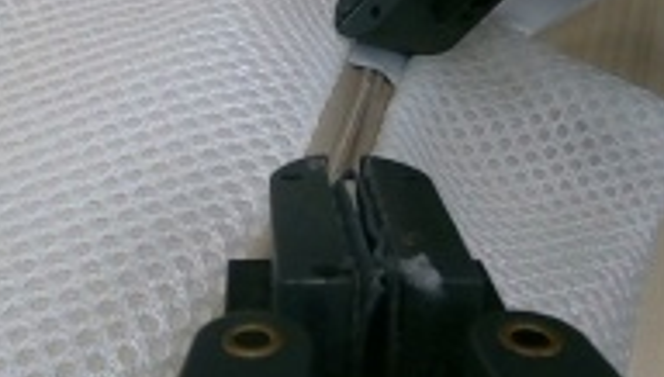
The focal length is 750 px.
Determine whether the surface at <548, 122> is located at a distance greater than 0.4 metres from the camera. no
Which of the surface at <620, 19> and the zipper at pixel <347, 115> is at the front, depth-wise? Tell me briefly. The zipper at pixel <347, 115>, I think.
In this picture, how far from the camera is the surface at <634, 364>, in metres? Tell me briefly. Maybe 0.156 metres.
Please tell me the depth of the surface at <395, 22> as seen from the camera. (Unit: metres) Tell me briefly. About 0.153 metres.
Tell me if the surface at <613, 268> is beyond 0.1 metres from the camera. yes
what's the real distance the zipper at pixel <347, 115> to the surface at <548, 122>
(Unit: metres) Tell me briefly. Around 0.043 metres, point to point.
